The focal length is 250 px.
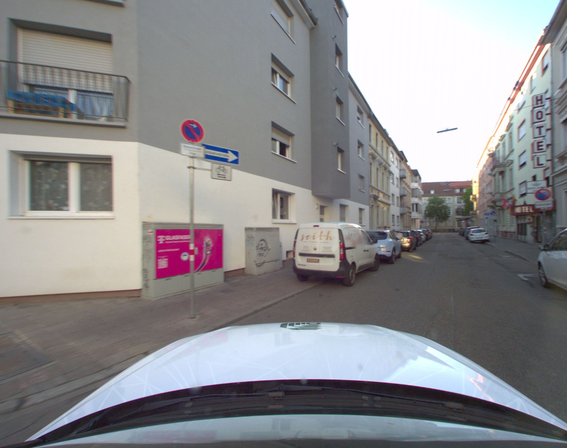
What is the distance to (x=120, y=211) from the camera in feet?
18.5

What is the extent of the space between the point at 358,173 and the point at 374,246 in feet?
37.2

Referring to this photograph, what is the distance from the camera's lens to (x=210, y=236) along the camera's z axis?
6.76 metres

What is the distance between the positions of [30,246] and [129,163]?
2496 mm

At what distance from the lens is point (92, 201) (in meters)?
5.89

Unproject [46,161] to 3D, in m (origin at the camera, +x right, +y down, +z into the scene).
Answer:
(-5.10, -1.32, 5.71)

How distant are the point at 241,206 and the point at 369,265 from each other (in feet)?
16.0

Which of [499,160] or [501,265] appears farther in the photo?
[499,160]

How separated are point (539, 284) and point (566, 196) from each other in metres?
12.6

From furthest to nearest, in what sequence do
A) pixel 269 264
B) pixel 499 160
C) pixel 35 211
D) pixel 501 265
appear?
pixel 499 160 > pixel 501 265 > pixel 269 264 > pixel 35 211

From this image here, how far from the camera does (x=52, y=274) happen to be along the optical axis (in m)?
5.39

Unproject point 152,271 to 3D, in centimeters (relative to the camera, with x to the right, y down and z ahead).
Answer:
(-283, 102, 556)

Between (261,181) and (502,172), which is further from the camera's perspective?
(502,172)

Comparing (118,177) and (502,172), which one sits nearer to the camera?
(118,177)

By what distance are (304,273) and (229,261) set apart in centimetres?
250

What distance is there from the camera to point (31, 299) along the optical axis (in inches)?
213

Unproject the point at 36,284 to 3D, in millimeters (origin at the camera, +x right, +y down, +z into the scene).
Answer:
(-4985, 1213, 5322)

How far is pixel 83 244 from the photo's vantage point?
549 centimetres

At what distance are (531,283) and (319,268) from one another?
6022 mm

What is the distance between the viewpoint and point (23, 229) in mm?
5319

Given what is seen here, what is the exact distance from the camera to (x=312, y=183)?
40.9ft

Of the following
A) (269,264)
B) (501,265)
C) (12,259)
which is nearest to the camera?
(12,259)

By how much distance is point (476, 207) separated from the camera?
58.7 metres
